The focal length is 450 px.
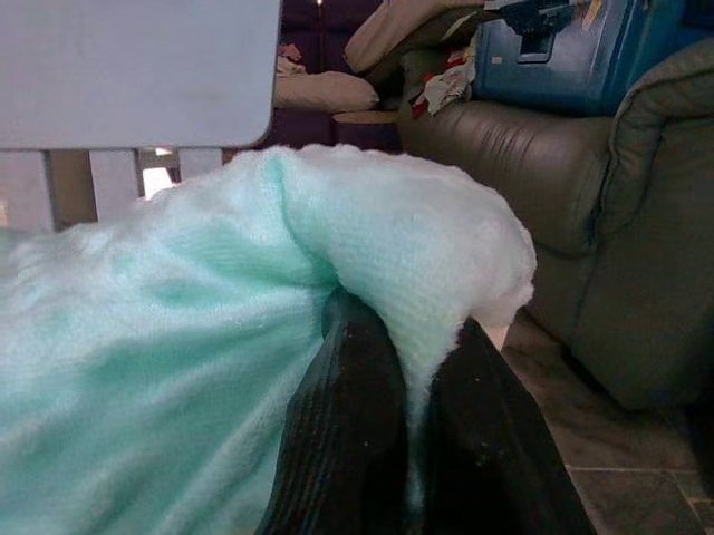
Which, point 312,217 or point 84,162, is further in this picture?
point 84,162

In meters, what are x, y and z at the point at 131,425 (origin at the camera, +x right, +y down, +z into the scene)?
(-0.045, 0.033, 0.092)

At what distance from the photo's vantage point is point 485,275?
2.89 inches

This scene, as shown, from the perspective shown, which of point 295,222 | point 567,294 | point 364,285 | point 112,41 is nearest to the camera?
point 364,285

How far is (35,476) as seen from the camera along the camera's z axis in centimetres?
8.8

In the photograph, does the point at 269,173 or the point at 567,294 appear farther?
the point at 567,294

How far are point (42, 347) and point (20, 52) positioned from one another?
20.17 inches

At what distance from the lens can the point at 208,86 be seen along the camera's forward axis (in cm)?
48.9

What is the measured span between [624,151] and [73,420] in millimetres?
762

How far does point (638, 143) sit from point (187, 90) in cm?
60.8

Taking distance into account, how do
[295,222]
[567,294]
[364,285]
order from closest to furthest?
[364,285] → [295,222] → [567,294]

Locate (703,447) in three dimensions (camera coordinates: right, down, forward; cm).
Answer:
(59.6, 31.9, 77.3)

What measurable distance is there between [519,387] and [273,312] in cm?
5.5

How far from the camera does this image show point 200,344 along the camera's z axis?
9.8 cm

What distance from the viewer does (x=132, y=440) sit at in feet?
0.297

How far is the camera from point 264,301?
0.101 m

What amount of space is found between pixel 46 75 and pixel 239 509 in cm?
53.9

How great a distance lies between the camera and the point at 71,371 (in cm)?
9.4

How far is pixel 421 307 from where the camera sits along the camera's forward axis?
68mm

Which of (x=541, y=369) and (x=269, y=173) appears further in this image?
(x=541, y=369)

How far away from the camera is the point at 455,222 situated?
0.075 metres

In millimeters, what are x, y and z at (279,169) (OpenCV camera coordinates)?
(-17, -21, 104)
